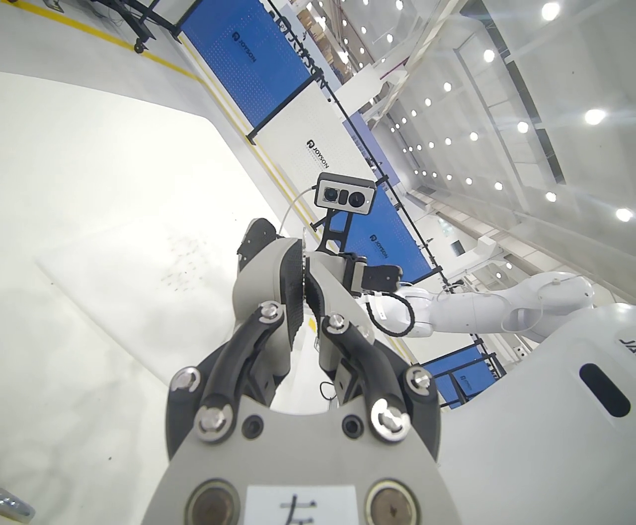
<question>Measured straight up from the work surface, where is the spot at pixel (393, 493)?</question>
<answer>10in</answer>
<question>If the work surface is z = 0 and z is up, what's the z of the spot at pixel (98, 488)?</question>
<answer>0in</answer>
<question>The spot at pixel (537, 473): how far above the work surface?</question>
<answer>12in</answer>
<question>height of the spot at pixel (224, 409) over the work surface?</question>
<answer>9in</answer>
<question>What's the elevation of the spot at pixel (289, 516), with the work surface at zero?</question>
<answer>9in</answer>
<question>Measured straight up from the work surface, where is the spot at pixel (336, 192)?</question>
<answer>10in</answer>
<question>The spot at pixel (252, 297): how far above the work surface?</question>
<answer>8in</answer>
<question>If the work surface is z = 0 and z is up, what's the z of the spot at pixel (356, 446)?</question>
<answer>10in</answer>
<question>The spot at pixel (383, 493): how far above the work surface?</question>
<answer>10in</answer>
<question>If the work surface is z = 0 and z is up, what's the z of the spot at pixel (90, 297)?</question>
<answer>0in</answer>
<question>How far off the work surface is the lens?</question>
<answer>11in</answer>
